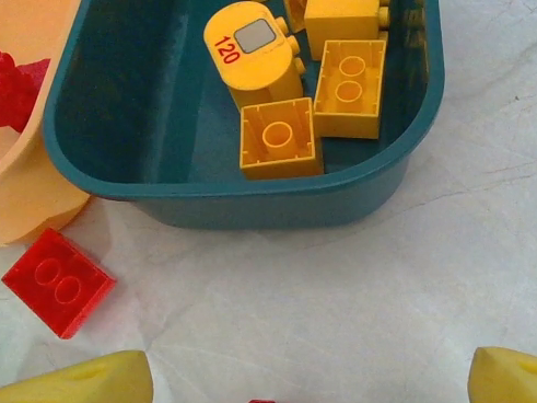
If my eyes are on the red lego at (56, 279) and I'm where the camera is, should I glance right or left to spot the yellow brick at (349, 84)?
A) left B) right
B)
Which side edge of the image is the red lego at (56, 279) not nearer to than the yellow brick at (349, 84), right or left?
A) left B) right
B)
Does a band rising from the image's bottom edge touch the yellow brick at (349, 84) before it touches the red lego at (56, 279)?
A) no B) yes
A)
